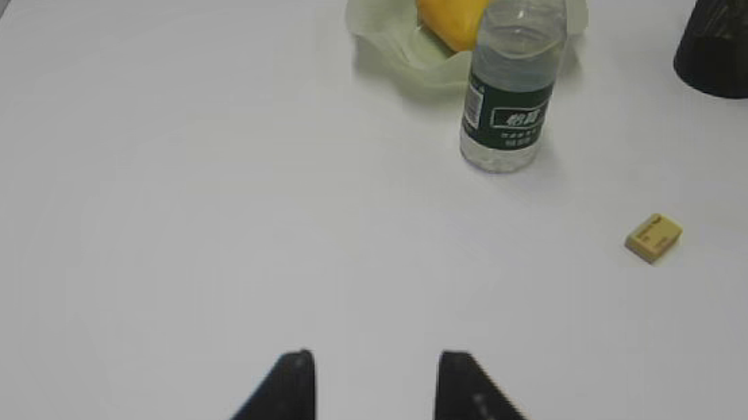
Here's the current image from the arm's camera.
Q1. For a person standing opposite the camera and facing it, which side of the yellow eraser near column 658, row 232 is the bottle near column 523, row 29 on from their point of view, left or right?
A1. right

Q2. If the camera were pointing due south, would the yellow eraser near column 658, row 232 be east or west of the bottle near column 523, row 29?
A2. west

